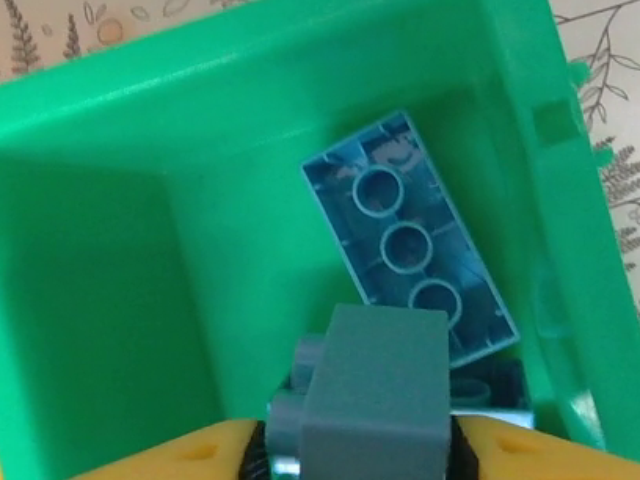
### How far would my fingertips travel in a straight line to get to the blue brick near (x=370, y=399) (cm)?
1.8cm, roughly.

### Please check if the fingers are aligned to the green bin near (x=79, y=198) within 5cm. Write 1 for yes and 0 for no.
0

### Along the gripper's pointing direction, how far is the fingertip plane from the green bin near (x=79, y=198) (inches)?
Still 2.5in.

